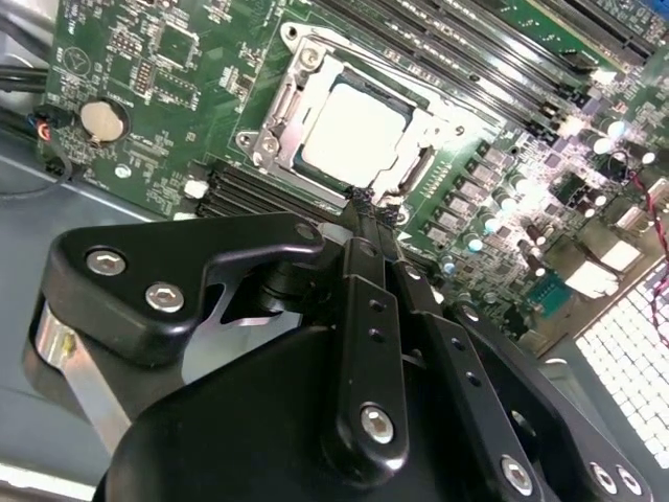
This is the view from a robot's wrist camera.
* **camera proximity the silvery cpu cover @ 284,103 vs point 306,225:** Point 306,225.
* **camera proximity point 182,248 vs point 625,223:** Point 182,248.
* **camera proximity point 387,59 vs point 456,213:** Point 387,59.
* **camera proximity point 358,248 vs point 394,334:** Point 394,334.
